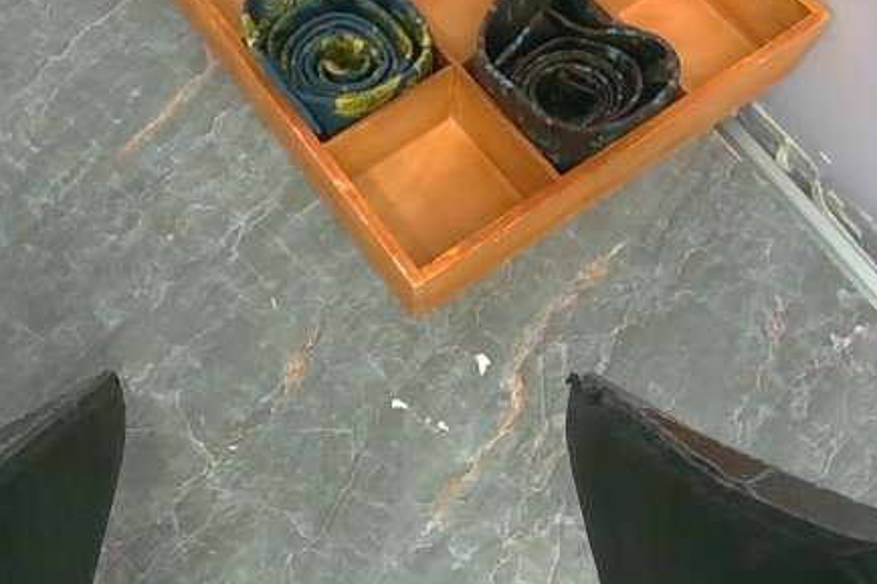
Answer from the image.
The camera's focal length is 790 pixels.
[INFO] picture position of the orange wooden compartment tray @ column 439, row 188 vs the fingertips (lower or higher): Higher.
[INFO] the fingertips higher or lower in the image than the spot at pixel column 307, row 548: Higher.
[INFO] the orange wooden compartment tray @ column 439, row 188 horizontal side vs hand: Right.
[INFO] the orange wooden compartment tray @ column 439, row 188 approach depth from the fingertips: 0.243 m.
